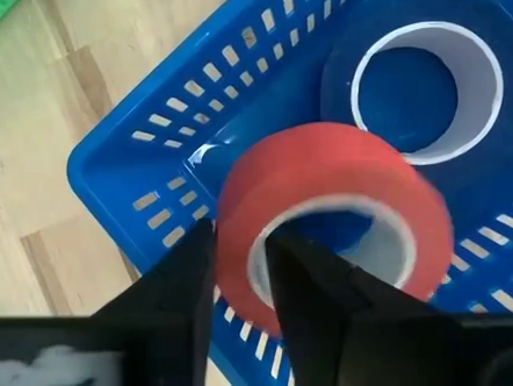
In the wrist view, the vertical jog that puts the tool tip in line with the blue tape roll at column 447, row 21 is 6.0 centimetres up.
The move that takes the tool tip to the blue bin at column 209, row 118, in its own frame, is 1.2 centimetres left, 2.7 centimetres up and 4.0 centimetres forward.
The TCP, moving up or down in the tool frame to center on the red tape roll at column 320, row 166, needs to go 2.5 centimetres up.
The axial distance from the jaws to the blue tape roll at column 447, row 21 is 3.4 centimetres.
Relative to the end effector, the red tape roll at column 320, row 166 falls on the right.
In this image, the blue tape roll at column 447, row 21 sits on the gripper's right.
